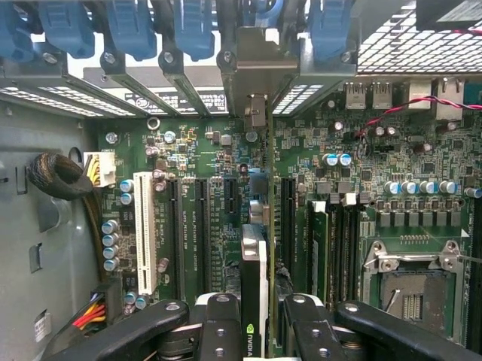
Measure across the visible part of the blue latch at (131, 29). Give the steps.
Actual size: about 1.2 cm
Edge pixels: (112, 34), (151, 24)
Size in pixels = sqrt((151 - 112)^2 + (34 - 24)^2) = 40 px
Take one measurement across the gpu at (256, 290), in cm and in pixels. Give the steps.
Actual size: about 1.1 cm
Edge pixels: (241, 290), (267, 290)
Size in pixels = 267 - 241 = 26 px
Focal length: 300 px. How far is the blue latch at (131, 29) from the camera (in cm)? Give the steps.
Distance = focal length * actual size / size in pixels = 300 * 1.2 / 40 = 9.0 cm
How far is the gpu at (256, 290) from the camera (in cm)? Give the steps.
Distance = focal length * actual size / size in pixels = 300 * 1.1 / 26 = 12.7 cm
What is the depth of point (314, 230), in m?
0.208
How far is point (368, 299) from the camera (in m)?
0.221
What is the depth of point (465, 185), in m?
0.216
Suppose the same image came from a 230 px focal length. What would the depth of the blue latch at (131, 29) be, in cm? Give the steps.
Distance = focal length * actual size / size in pixels = 230 * 1.2 / 40 = 6.9 cm
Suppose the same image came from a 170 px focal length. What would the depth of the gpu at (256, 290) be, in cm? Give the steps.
Distance = focal length * actual size / size in pixels = 170 * 1.1 / 26 = 7.2 cm
